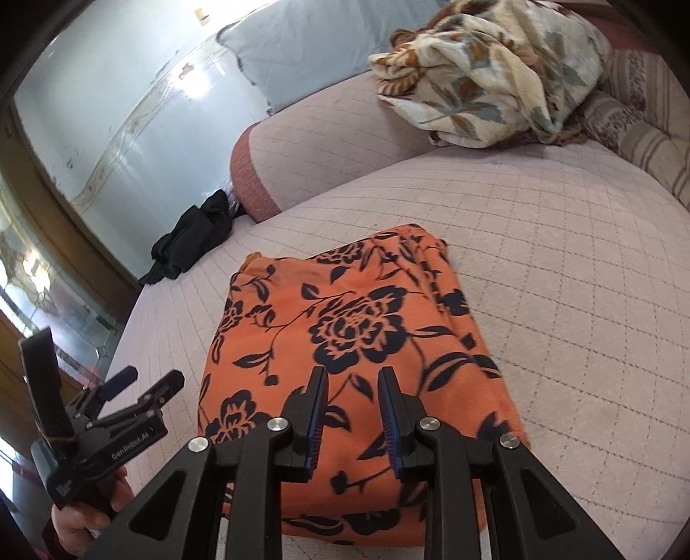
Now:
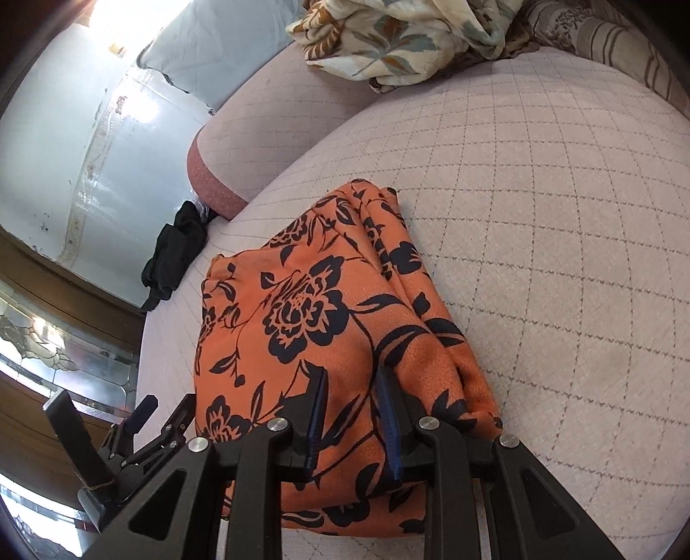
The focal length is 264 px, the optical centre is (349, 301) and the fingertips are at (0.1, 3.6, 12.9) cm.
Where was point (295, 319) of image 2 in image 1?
[349, 335]
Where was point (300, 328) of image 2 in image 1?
[354, 344]
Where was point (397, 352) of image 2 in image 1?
[447, 373]
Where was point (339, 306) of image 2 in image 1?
[399, 329]
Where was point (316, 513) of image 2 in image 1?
[335, 520]
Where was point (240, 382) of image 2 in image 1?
[272, 382]
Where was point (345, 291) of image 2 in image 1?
[406, 317]
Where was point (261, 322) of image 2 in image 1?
[306, 330]
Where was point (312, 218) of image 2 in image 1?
[369, 247]
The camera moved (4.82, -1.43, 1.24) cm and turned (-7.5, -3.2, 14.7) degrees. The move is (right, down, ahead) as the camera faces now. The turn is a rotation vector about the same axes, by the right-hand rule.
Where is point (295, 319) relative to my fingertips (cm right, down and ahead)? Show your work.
Match in image 1: (349, 335)
Lens distortion: small
Corrected for the turn = (349, 335) rotated by (7.5, 3.2, -14.7) degrees = (368, 298)
Parallax in x = 368 - 295 = 73 px
Pixels from centre = 368 - 349 = 19 px
Depth = (focal length · move right - pixels from centre · move ahead) / parallax = (264 · 4.82 - 19 · 1.24) / 73 = (1272.48 - 23.56) / 73 = 1248.92 / 73 = 17.1 cm
Right of the camera = (x - centre x) · depth / focal length = (295 - 349) · 17.1 / 264 = -3.5 cm
Down from the camera = (y - centre y) · depth / focal length = (319 - 301) · 17.1 / 264 = 1.2 cm
From the fingertips = (right, down, depth) - fingertips = (-3.5, 1.2, 17.1) - (0.1, 3.6, 12.9) = (-3.6, -2.4, 4.2) cm
Would closing now pinch that exact spot? no
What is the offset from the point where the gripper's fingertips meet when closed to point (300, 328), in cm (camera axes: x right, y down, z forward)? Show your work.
Match in image 1: (354, 344)
Lens distortion: small
Corrected for the turn = (354, 344) rotated by (7.5, 3.2, -14.7) degrees = (375, 305)
Parallax in x = 375 - 300 = 75 px
Pixels from centre = 375 - 349 = 26 px
Depth = (focal length · move right - pixels from centre · move ahead) / parallax = (264 · 4.82 - 26 · 1.24) / 75 = (1272.48 - 32.24) / 75 = 1240.24 / 75 = 16.5 cm
Right of the camera = (x - centre x) · depth / focal length = (300 - 349) · 16.5 / 264 = -3.1 cm
Down from the camera = (y - centre y) · depth / focal length = (328 - 301) · 16.5 / 264 = 1.7 cm
From the fingertips = (right, down, depth) - fingertips = (-3.1, 1.7, 16.5) - (0.1, 3.6, 12.9) = (-3.2, -1.9, 3.6) cm
Would closing now pinch that exact spot? no
